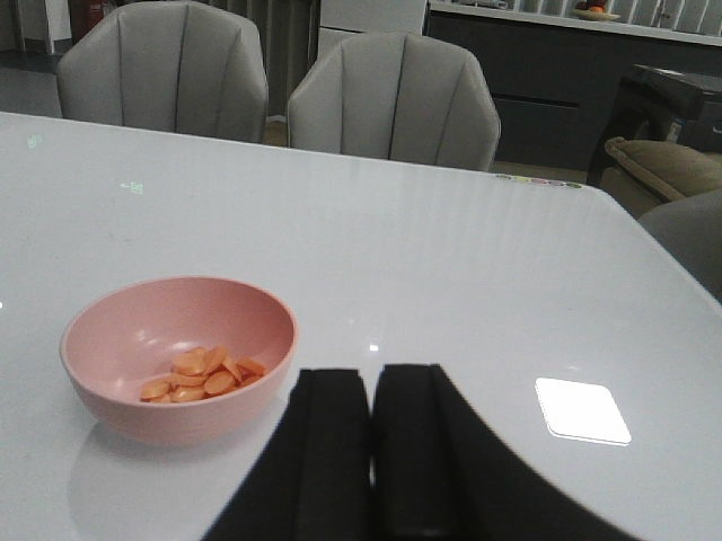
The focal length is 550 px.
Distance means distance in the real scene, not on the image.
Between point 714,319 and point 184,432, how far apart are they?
51.6cm

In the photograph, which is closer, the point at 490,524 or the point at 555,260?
the point at 490,524

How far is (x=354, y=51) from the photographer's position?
50.46 inches

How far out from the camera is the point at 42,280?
18.76 inches

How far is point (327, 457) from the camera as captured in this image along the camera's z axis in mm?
91

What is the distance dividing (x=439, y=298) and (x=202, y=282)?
0.748 ft

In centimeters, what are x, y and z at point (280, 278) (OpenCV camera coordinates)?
(-7.3, 2.0, 52.3)

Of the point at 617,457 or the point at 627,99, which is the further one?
the point at 627,99

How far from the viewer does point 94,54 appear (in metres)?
1.271

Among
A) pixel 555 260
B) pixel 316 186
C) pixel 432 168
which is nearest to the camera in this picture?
pixel 555 260

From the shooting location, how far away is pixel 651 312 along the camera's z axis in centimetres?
55.0

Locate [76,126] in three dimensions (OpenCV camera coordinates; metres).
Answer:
(-0.442, -0.205, 0.879)

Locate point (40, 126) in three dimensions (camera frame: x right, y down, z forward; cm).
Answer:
(-48.7, -20.0, 85.9)

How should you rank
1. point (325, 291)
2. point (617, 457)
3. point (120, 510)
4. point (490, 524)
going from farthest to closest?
1. point (325, 291)
2. point (617, 457)
3. point (120, 510)
4. point (490, 524)

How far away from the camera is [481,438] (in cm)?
9.2

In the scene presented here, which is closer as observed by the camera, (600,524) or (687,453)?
(600,524)

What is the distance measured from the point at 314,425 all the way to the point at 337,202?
0.623m

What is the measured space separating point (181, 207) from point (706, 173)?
1.249m

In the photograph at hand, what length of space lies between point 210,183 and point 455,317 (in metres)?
0.390

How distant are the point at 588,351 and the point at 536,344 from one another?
0.145 ft

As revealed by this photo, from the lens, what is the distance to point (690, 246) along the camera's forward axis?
71.7 centimetres

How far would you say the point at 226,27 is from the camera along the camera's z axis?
4.312ft

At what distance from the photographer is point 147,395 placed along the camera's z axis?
1.153 ft
